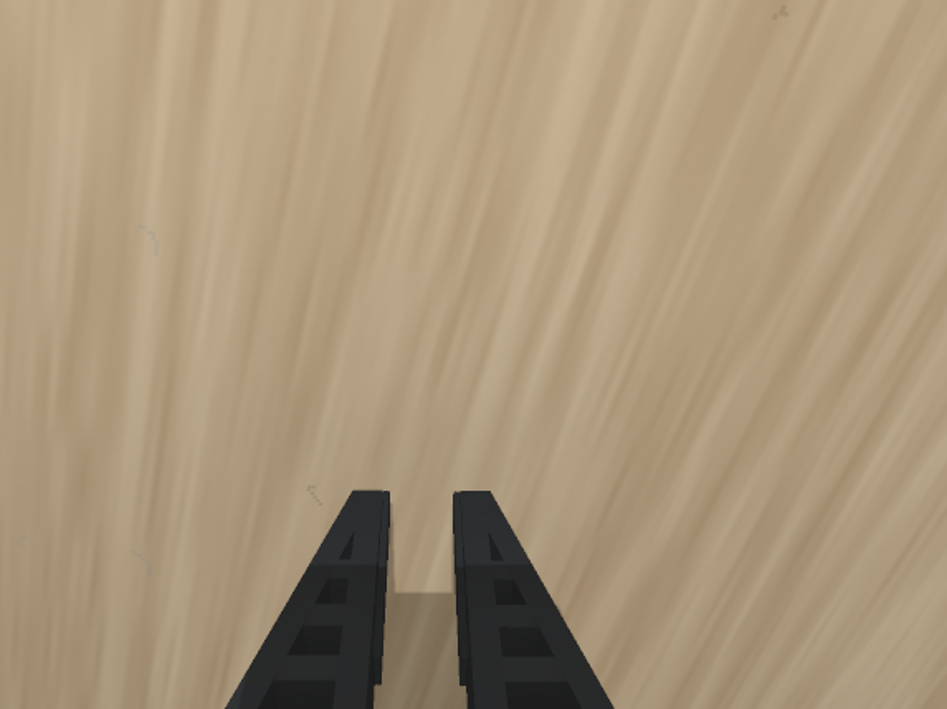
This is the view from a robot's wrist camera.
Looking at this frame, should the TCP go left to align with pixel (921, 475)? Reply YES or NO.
NO
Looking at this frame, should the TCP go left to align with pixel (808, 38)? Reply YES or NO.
NO
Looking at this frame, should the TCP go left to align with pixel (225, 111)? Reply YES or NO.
YES
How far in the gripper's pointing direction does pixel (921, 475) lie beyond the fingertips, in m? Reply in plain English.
About 0.006 m.
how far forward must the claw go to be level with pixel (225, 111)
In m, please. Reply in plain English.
Something like 0.007 m.
